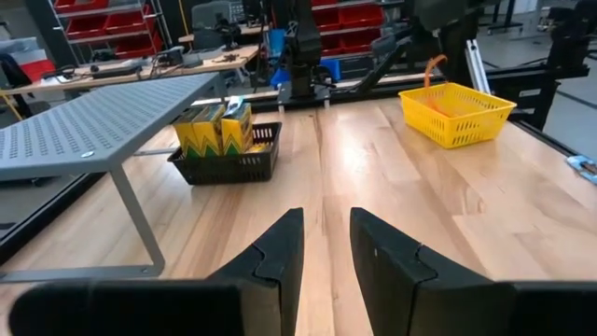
Input: Compute the distance along the gripper's forward axis from the finger tips to the yellow tray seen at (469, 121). Measure in cm.
Output: 33.9 cm
Input: Compute the distance along the gripper's forward axis from the finger tips to the yellow-and-green crayon box seen at (237, 122). Measure in cm.
Output: 30.7 cm
Input: Would you say the yellow-and-green crayon box seen at (237, 122) is left or right of the gripper?
Output: left
Input: How far to the side of the end effector does the yellow tray lie (cm)?
Output: 23.4 cm right
